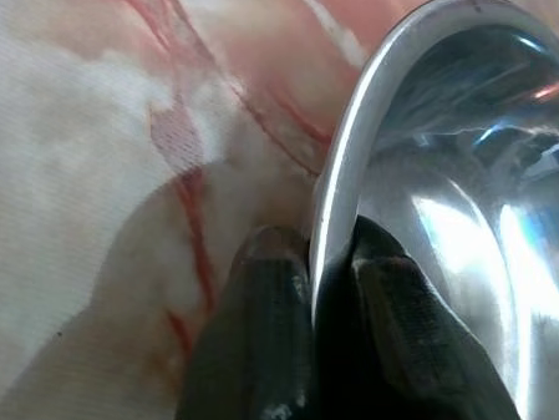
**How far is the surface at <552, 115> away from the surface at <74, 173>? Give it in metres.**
0.152

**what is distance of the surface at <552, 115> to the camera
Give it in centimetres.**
17.0

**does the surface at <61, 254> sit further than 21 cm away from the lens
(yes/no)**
No

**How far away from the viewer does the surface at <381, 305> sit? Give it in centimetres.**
6.7

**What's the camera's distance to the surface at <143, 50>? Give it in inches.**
5.2

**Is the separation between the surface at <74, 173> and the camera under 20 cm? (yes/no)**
Yes

